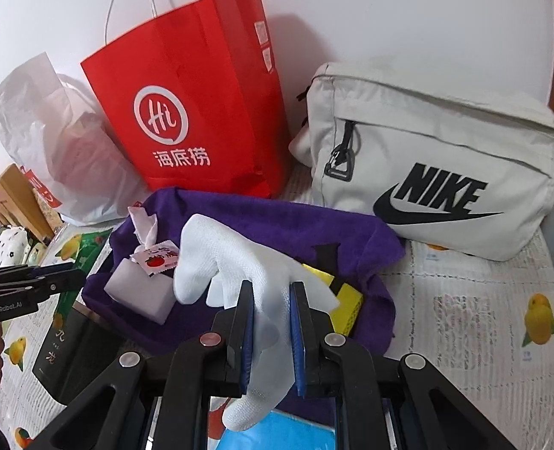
Please tell me the depth of the white tissue pack at (143, 290) as seen from the camera. (Unit: centimeters) A rough figure will do.
Answer: I'd say 26cm.
Distance between the dark tin at (71, 352) and the white tissue pack at (143, 290) please
(Unit: centimeters) A rough figure will do.
Answer: My estimate is 12cm.
Along the viewing direction, how far away is the dark tin at (71, 352) in centimeters? A rough figure will do.
Answer: Around 19cm.
